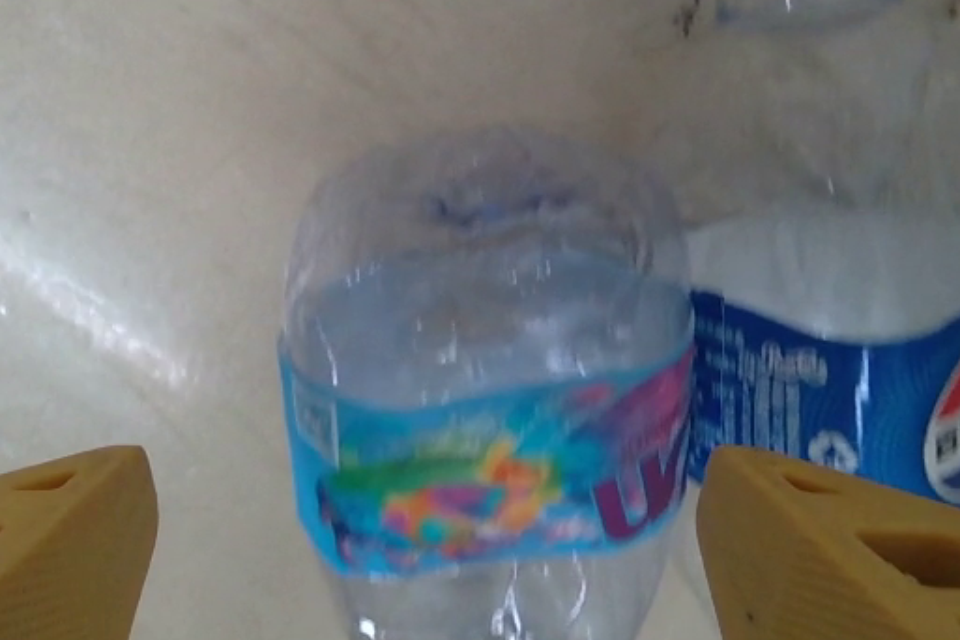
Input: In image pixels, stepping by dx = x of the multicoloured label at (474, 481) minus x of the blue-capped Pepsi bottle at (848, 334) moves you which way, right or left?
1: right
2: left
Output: 2: left
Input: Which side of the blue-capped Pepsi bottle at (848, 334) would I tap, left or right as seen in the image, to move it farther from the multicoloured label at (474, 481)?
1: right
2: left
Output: 2: left
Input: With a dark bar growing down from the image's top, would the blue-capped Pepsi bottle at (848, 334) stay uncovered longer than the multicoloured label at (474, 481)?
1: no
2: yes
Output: 1: no
